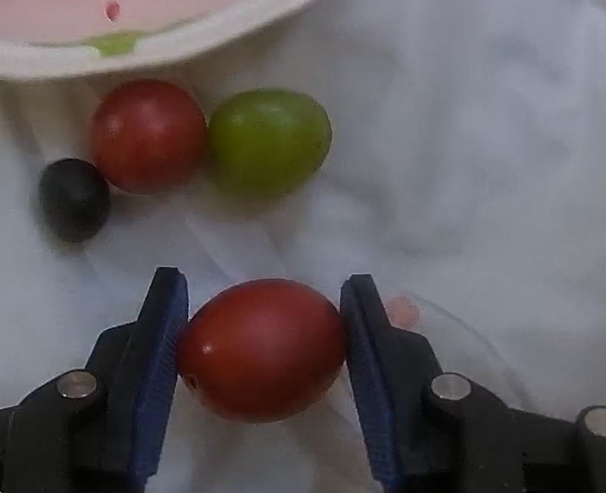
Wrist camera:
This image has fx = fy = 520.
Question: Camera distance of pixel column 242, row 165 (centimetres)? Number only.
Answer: 13.4

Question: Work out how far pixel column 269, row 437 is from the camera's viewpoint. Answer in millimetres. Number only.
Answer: 137

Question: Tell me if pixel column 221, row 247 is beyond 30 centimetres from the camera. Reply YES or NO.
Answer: NO

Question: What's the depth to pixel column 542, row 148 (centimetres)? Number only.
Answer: 16.4

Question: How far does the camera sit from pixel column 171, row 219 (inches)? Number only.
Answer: 5.7

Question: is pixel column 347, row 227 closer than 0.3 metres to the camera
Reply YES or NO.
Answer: YES

